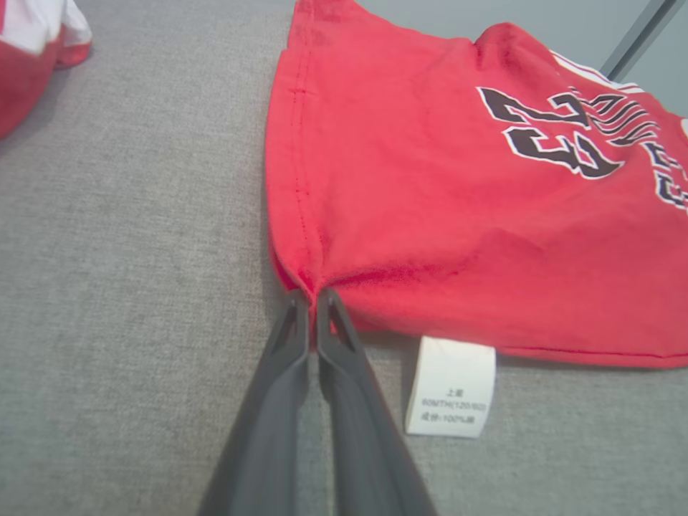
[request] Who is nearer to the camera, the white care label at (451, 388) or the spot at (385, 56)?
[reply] the white care label at (451, 388)
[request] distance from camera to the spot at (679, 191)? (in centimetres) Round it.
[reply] 22 cm
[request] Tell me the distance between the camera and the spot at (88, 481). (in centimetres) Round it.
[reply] 8 cm
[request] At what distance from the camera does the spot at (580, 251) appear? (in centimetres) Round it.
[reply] 17 cm
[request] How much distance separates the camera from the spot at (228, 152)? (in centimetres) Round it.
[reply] 16 cm
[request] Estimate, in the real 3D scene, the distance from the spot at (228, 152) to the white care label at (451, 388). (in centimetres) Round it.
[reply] 13 cm
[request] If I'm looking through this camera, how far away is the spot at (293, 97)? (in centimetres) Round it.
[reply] 19 cm
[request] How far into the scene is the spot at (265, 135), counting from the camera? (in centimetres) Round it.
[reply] 17 cm
